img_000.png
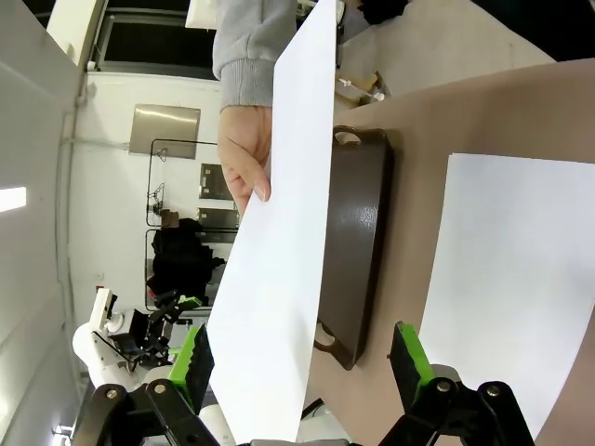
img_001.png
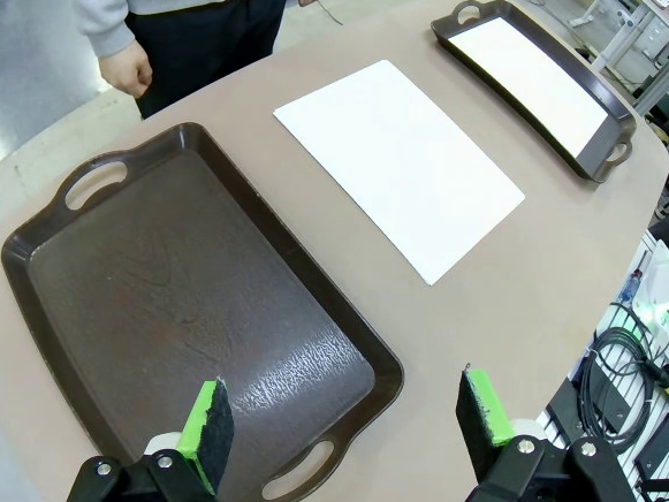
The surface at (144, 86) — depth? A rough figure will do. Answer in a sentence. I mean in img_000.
The scene depth at the surface at (144, 86) is 340 cm.

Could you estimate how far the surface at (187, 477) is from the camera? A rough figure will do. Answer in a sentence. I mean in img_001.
Relative to the camera, the surface at (187, 477) sits at a depth of 8 cm.

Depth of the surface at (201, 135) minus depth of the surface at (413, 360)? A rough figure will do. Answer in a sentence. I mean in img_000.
The distance from the camera to the surface at (201, 135) minus the distance to the surface at (413, 360) comes out to 358 cm.

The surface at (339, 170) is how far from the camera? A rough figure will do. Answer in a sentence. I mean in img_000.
The camera is separated from the surface at (339, 170) by 62 cm.

